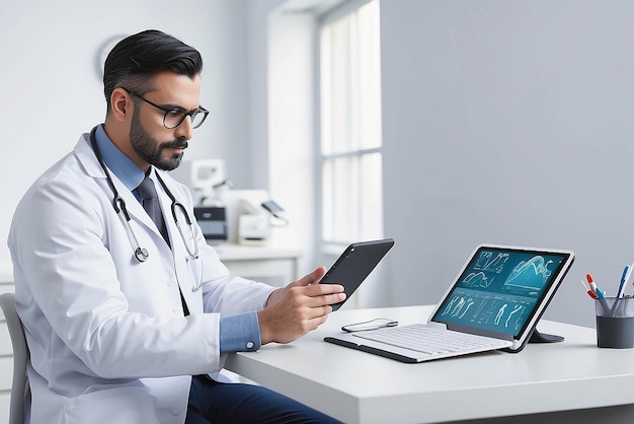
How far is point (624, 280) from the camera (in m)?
1.450
